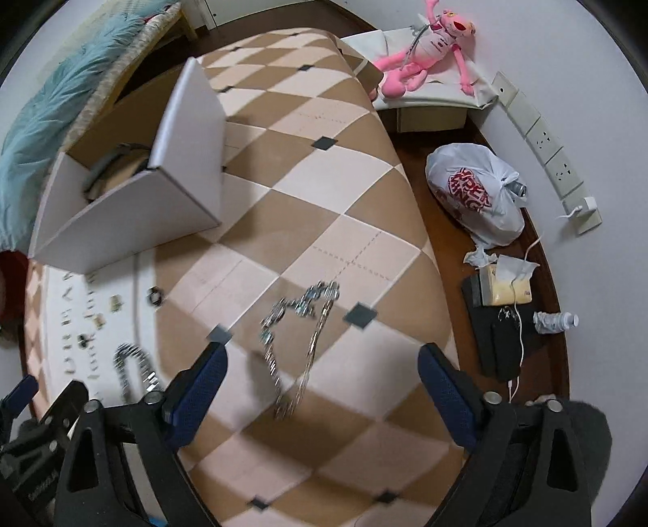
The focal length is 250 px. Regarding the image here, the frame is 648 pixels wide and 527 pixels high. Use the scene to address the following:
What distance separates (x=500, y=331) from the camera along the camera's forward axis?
1.581 feet

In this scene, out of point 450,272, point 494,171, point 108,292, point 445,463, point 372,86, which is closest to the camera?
point 445,463

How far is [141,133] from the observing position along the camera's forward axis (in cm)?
15.8

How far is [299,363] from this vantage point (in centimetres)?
12.9

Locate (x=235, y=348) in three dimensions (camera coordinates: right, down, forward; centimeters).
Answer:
(-5.0, 4.2, 13.5)

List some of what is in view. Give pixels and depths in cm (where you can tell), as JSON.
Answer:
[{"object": "pink plush toy", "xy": [425, 53]}, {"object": "white plastic bag", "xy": [474, 195], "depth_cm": 41.9}, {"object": "tissue pack", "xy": [506, 284], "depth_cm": 44.6}, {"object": "bottle", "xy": [555, 322]}, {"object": "long silver necklace", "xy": [302, 308]}]

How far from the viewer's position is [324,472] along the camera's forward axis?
113 millimetres

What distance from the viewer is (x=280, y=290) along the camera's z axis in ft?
0.457

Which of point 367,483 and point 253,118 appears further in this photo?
point 253,118

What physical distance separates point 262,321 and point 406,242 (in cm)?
9.4

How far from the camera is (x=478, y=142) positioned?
572 millimetres

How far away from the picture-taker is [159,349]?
139mm

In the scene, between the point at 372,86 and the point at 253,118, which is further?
the point at 372,86

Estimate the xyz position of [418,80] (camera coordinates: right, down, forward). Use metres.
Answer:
(0.254, -0.516, 0.474)

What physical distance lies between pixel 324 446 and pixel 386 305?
8.8 cm

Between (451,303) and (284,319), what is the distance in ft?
1.726

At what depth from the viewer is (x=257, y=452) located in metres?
0.119

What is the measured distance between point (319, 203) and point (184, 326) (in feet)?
0.378
